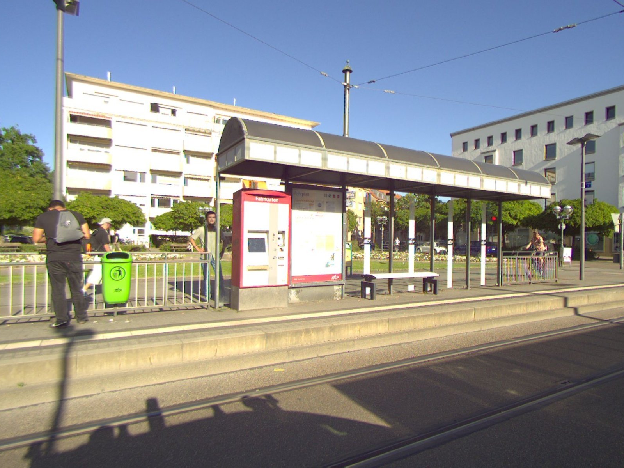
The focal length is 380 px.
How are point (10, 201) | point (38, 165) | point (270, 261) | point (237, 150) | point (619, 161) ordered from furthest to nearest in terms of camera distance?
point (38, 165)
point (619, 161)
point (10, 201)
point (270, 261)
point (237, 150)

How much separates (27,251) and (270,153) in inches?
139

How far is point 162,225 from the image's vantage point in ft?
131

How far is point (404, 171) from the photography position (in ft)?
22.8

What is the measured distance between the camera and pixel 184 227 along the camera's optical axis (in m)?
40.4

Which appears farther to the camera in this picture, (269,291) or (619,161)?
(619,161)

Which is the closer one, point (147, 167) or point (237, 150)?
point (237, 150)

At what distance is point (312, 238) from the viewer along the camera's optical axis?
7.49 metres

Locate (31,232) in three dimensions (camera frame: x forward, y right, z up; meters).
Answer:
(4.81, -3.49, 0.01)

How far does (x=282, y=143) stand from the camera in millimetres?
5692

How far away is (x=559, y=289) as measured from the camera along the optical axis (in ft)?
29.1

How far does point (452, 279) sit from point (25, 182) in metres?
30.6

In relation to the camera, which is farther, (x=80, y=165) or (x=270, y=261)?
(x=80, y=165)

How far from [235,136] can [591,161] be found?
50965 millimetres

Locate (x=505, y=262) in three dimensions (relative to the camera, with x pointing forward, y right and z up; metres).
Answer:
(23.10, 11.67, -1.66)

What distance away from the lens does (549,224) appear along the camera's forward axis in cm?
4077

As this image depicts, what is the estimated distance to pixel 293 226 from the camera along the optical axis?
7.26 metres

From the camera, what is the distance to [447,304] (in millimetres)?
6795

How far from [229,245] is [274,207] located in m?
0.97

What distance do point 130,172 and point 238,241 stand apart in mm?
50496

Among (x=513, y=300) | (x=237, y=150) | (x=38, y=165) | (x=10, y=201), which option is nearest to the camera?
(x=237, y=150)

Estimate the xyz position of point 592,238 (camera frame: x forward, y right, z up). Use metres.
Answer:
(43.55, 31.98, -0.55)

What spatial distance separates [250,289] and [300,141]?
7.98 ft
